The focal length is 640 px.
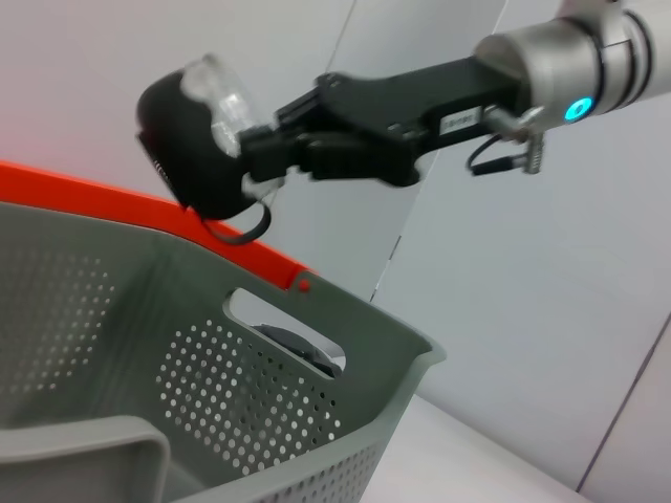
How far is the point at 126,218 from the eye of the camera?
46.9 cm

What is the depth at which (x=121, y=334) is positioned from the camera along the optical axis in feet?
1.65

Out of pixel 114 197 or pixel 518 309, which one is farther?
pixel 518 309

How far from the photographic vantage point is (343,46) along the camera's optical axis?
670 millimetres

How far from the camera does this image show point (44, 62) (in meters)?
0.41

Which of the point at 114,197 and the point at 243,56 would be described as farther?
the point at 243,56

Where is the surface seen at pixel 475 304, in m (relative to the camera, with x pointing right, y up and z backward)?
(0.218, -0.072, -0.953)

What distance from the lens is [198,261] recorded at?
0.51 meters

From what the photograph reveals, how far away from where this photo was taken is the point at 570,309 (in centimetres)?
88.7

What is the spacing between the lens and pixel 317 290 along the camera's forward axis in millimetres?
469

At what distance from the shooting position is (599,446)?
86.3 centimetres

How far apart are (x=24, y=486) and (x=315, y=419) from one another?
325mm

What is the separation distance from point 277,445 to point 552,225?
1.924 ft

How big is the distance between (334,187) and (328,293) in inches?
13.30

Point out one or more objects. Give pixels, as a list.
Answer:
- glass teacup (201, 114)

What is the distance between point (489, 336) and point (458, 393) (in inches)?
3.88

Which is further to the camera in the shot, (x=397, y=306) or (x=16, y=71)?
(x=397, y=306)

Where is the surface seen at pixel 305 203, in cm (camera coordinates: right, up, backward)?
(-2.7, 6.1, -74.2)
